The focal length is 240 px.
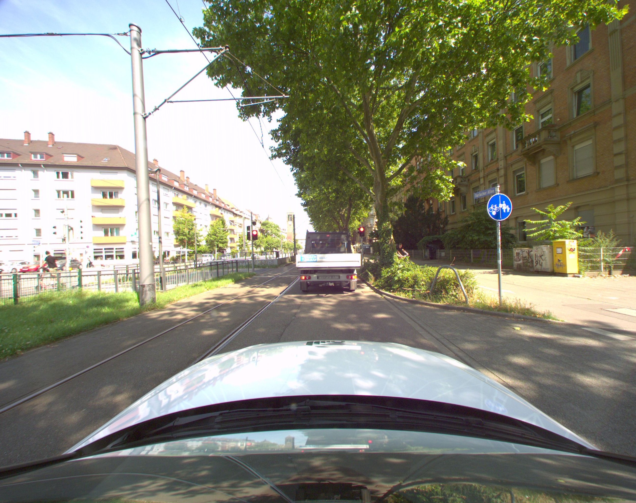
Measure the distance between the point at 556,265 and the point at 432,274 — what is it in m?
5.97

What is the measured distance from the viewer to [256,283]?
11376mm

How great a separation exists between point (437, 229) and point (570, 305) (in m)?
23.5

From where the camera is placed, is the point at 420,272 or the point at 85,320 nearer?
the point at 85,320

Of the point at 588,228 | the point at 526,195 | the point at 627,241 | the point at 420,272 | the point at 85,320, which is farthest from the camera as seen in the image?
the point at 526,195

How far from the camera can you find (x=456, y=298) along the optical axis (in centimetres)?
605

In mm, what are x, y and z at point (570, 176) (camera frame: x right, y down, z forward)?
(15309, -4451, 14668)

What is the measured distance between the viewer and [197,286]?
386 inches

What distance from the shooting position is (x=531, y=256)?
10.3 m

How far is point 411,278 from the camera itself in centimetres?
753

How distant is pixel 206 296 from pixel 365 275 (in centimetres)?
720

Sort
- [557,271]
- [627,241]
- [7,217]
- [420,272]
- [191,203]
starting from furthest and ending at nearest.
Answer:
[191,203]
[7,217]
[627,241]
[557,271]
[420,272]

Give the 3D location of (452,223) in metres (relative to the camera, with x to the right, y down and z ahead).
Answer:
(15.56, -3.09, 28.49)

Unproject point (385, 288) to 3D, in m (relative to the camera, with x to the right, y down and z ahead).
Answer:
(2.21, 1.33, 8.37)

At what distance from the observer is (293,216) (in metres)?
37.0

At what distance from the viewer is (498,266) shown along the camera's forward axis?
12.7 metres

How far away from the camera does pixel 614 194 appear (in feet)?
40.5

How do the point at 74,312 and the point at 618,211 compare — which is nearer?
the point at 74,312

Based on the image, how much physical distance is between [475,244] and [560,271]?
633 centimetres

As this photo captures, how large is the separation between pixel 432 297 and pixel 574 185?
15.8 metres

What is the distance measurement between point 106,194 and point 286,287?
1710 inches

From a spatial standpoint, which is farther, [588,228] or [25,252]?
[25,252]

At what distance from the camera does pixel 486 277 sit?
9935mm
